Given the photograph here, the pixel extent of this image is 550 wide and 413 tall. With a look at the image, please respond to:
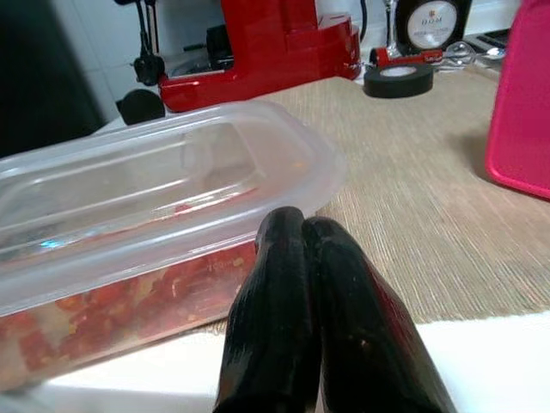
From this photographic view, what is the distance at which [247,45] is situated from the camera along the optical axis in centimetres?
39.9

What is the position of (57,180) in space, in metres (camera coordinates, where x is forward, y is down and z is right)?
(0.207, -0.013, -0.131)

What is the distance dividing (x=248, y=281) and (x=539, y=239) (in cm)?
14.4

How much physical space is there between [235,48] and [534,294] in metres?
0.379

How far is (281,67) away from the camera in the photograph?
1.321ft

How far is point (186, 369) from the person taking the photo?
0.429ft

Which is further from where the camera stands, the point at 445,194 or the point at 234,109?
the point at 234,109

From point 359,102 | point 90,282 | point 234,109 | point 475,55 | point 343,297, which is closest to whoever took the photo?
point 343,297

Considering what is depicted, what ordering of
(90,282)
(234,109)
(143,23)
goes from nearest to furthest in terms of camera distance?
(90,282)
(234,109)
(143,23)

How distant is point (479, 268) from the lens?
5.58 inches

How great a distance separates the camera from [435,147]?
23.9 centimetres

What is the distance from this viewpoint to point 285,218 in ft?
0.299

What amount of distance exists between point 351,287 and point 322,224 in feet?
0.083

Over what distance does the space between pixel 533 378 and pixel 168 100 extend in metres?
0.452

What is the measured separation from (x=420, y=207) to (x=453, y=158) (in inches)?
2.35

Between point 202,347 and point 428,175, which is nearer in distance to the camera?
point 202,347

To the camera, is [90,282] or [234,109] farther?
[234,109]

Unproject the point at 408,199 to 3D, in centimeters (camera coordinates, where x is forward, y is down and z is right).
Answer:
(19.2, -0.1, 7.5)

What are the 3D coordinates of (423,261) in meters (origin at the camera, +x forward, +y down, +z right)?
(0.151, 0.027, 0.065)

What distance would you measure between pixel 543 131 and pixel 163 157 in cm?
20.2

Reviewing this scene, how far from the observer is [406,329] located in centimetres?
6.1

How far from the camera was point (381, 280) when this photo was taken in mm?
70

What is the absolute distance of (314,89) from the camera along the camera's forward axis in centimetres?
38.3
